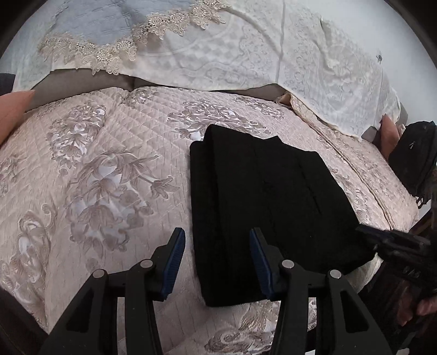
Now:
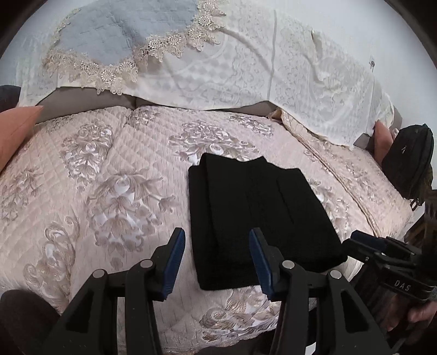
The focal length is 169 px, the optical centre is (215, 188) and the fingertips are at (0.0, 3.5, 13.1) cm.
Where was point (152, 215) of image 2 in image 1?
[141, 202]
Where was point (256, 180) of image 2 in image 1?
[272, 161]
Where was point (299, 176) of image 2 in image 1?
[319, 160]
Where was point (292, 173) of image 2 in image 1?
[311, 156]
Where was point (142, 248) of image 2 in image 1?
[125, 246]
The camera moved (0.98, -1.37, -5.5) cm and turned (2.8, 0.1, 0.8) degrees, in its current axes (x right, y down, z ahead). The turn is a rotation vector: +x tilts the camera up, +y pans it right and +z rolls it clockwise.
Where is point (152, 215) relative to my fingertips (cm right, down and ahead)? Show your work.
Same point in image 1: (141, 202)
Lens distortion: small
Corrected for the turn = (141, 202) rotated by (-2.8, -0.1, -0.8) degrees = (141, 211)
Disparity in x = 141 - 152 = -11 px
Pixels from centre = 141 - 215 = -74 px
Depth = (focal length × move right - pixels from centre × move ahead) / disparity = (169 × 0.98 - (-74) × (-5.5)) / (-11) = (165.62 - 407) / (-11) = -241.38 / (-11) = 21.9 cm
Right of the camera ≈ -8.8 cm
Down from the camera ≈ 3.8 cm
From the fingertips = (right, down, depth) - fingertips = (-8.8, 3.8, 21.9) - (0.0, 3.5, 13.1) = (-8.8, 0.3, 8.8) cm
Would closing now pinch that exact spot? no
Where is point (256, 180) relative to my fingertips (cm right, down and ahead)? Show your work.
Same point in image 1: (272, 161)
Lens distortion: too large to triangulate
Depth ≈ 27.7 cm
Right of the camera = (x - centre x) × depth / focal length = (256 - 215) × 27.7 / 169 = 6.7 cm
Down from the camera = (y - centre y) × depth / focal length = (180 - 188) × 27.7 / 169 = -1.3 cm
From the fingertips = (right, down, depth) - fingertips = (6.7, -1.3, 27.7) - (0.0, 3.5, 13.1) = (6.7, -4.8, 14.6) cm
Would closing now pinch that exact spot? no
